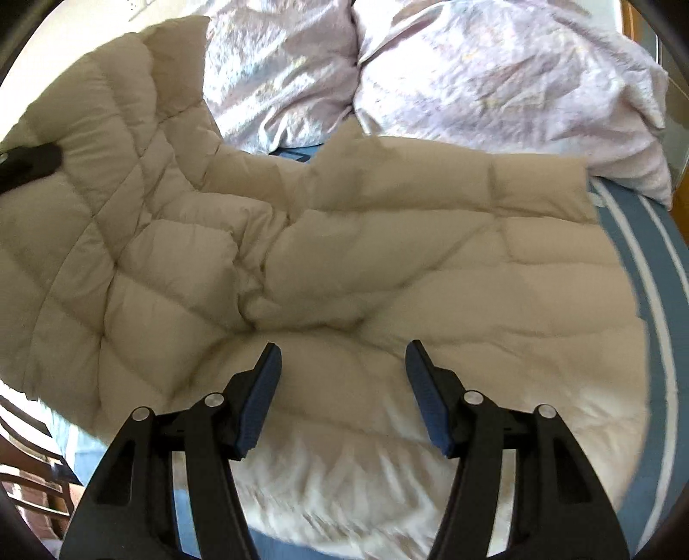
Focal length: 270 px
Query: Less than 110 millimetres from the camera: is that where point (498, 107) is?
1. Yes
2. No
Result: 2
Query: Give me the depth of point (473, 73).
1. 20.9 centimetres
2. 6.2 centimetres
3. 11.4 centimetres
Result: 1
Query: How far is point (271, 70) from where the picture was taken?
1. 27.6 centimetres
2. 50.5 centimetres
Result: 1
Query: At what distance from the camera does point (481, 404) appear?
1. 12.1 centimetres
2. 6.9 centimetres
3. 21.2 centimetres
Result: 2
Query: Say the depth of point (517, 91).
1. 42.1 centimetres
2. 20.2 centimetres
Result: 2
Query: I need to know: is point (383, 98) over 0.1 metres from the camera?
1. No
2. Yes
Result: 2
